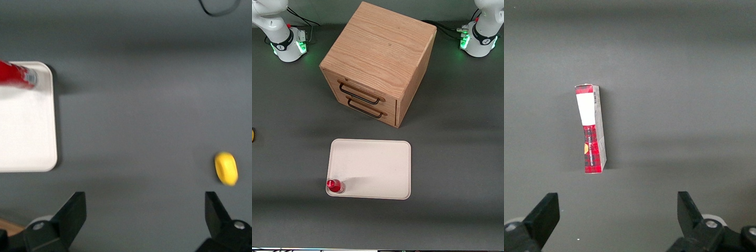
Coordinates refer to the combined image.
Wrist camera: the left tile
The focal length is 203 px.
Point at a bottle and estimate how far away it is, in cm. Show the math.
Location: (9, 73)
Opposite edges: (8, 85), (12, 63)
Size in pixels = √((12 - 8)² + (85 - 63)²) = 22 px
Physical size ≈ 4.3 cm
Depth = focal length × physical size / size in pixels = 203 × 4.3 / 22 = 39.7 cm
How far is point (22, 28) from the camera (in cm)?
47.3
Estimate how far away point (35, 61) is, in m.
0.482
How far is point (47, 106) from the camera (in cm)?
49.3
